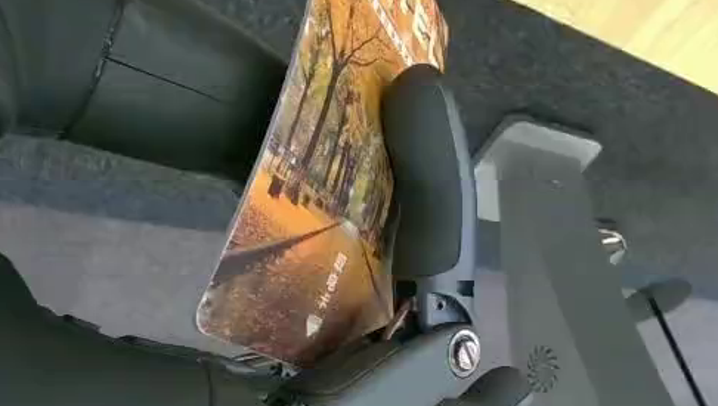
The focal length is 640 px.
How far is the spot at <209, 226> from me, looking through this camera? Give it in metres. Round it. From the lens, the spot at <209, 226> is about 1.5 meters away.
i need the depth for the spot at <565, 355>
Give it in metres. Round it. Relative to the camera, the spot at <565, 355> sits at a depth of 1.1 meters.
More than 1 meter between the camera and the spot at <677, 287>? Answer yes or no. yes
depth from camera for the spot at <180, 260>
Give it in metres. Round it. Measured from the camera, the spot at <180, 260> is 1.5 meters away.
In terms of depth, which comes first from the camera: the spot at <566, 200> or the spot at <581, 341>? Between the spot at <566, 200> and the spot at <581, 341>, the one more in the foreground is the spot at <581, 341>.
Estimate depth: the spot at <547, 270>. Give it in metres. Round it. The distance between the lens and the spot at <547, 270> is 1.2 meters.
